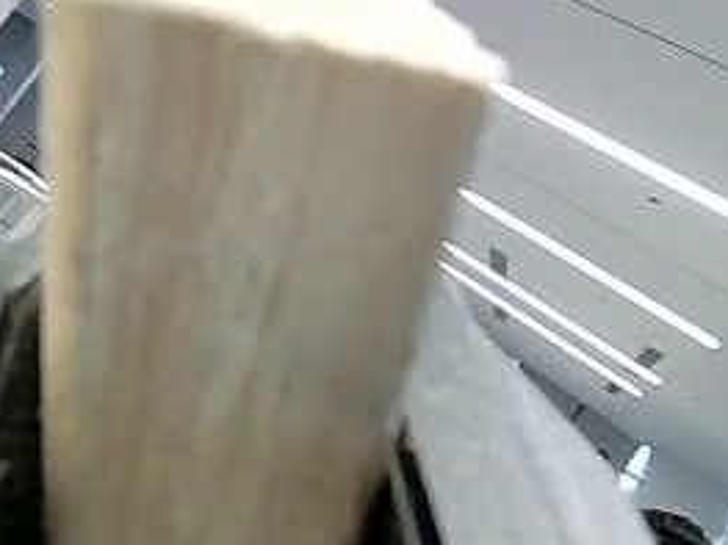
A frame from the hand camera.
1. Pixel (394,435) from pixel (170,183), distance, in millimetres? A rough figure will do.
approx. 26 millimetres
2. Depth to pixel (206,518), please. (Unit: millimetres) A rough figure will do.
approx. 63 millimetres
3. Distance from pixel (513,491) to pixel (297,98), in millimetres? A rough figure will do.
approx. 32 millimetres
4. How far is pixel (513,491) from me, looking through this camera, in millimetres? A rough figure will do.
approx. 63 millimetres
